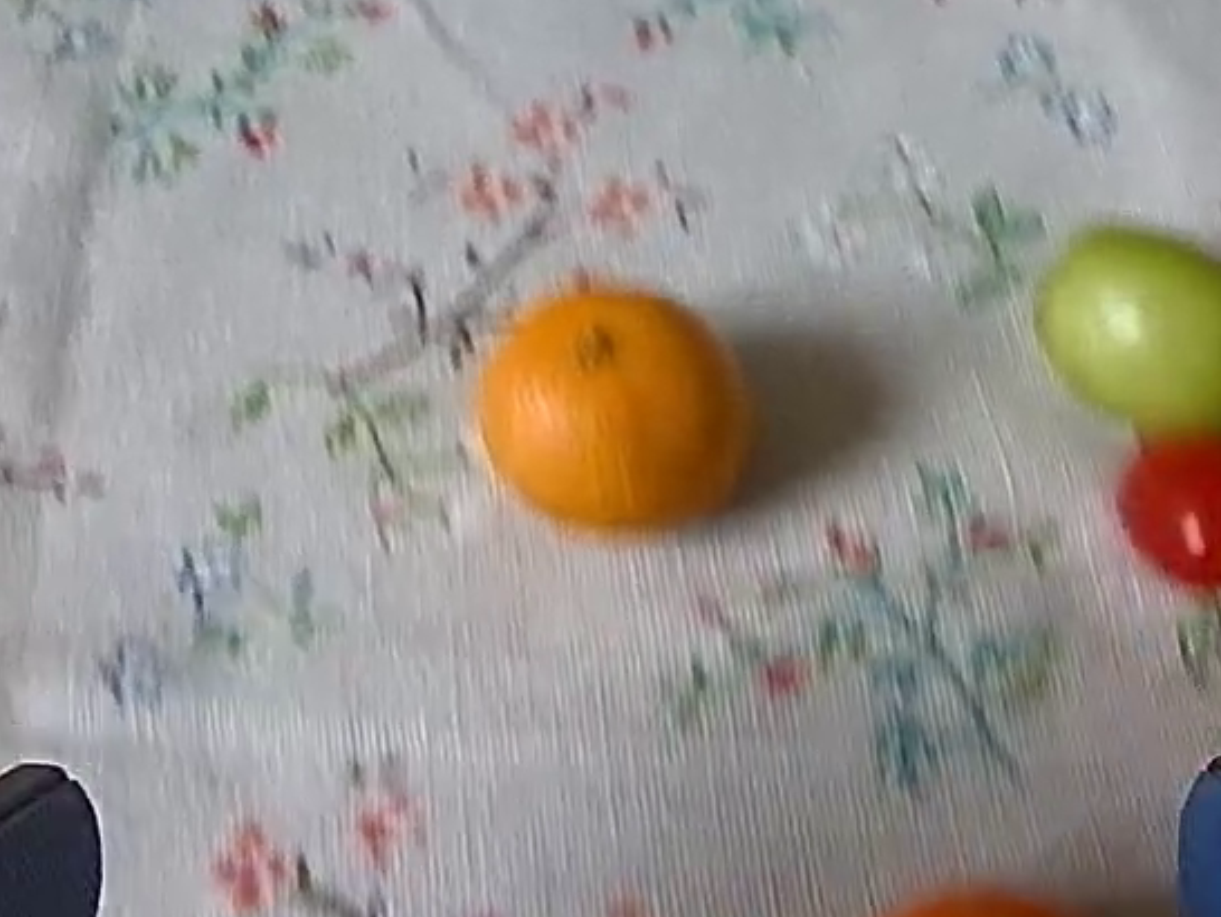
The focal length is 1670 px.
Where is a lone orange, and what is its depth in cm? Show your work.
Location: (613, 403)
Edges: (474, 383), (754, 442)
Span in pixels = √((754 − 474)² + (442 − 383)²) = 286 px
Real span ≈ 3.7 cm
Distance = focal length × real span / span in pixels = 1670 × 3.7 / 286 = 21.6 cm
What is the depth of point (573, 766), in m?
0.20
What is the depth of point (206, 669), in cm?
21.0
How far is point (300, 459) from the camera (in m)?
0.23
